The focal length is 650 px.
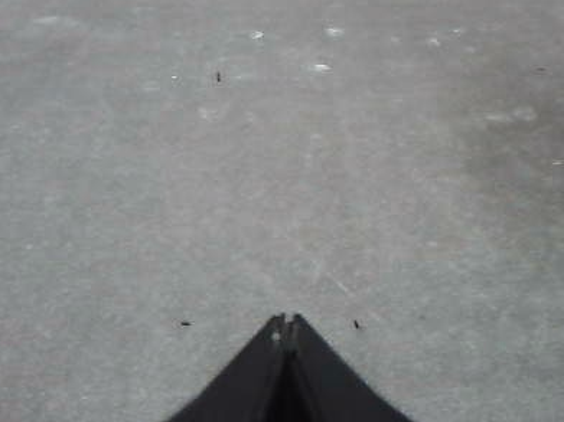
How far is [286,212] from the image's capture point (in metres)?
0.334

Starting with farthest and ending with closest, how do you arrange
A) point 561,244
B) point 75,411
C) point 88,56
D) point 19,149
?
point 88,56, point 19,149, point 561,244, point 75,411

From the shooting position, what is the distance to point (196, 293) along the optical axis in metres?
0.288

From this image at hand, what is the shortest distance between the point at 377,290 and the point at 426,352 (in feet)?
0.126

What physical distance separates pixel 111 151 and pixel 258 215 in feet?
0.359

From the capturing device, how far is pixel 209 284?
0.292m

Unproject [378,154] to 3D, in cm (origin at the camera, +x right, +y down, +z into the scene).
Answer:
(5.6, -3.3, 37.7)

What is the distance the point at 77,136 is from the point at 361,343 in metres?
0.231

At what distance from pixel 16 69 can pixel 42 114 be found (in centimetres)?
8.0

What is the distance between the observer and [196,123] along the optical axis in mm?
412

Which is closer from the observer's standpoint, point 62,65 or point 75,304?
point 75,304

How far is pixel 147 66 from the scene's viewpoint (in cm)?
48.1

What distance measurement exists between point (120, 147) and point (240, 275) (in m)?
0.137

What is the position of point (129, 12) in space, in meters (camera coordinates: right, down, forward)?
(-0.135, -0.176, 0.578)

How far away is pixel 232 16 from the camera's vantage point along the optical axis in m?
0.563

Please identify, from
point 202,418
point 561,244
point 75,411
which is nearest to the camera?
point 202,418

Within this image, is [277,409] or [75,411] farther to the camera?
[75,411]

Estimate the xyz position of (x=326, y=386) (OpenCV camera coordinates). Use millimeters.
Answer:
(7, 26, 98)

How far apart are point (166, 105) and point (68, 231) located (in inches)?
5.34

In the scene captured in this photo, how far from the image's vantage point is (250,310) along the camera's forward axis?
279mm

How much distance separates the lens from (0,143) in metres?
0.396

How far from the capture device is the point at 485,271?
0.296 metres

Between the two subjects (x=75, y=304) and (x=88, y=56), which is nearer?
(x=75, y=304)
